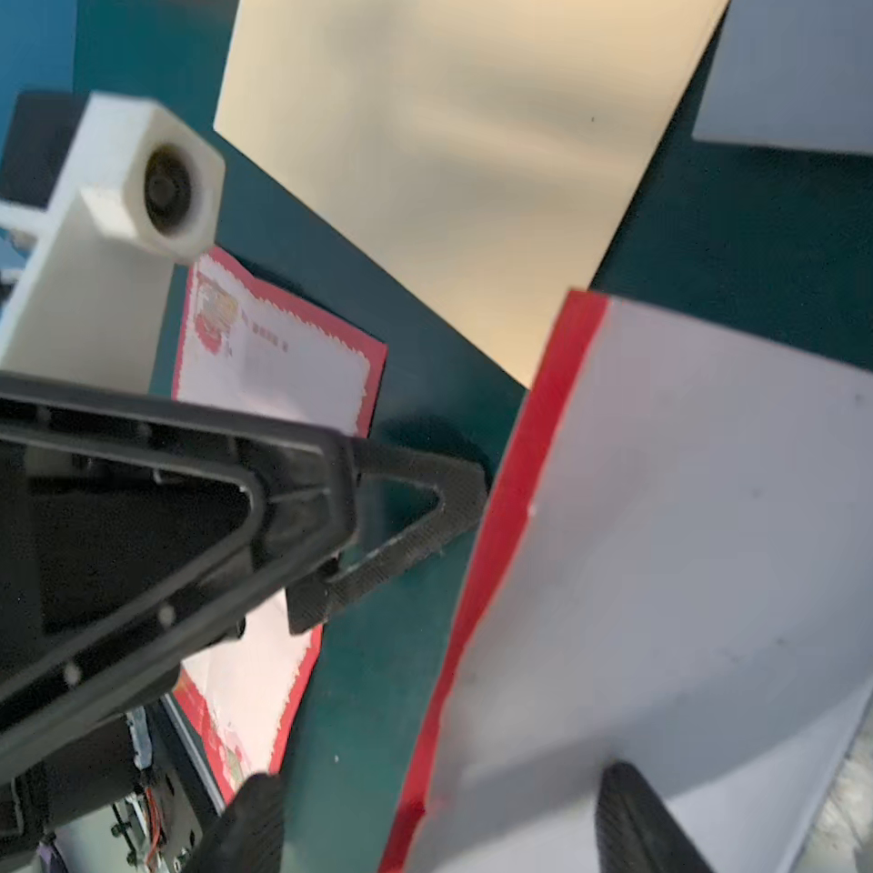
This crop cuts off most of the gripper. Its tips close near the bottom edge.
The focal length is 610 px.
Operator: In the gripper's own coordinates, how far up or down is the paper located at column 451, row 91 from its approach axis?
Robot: 0.099 m up
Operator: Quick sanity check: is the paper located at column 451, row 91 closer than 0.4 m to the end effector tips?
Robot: Yes
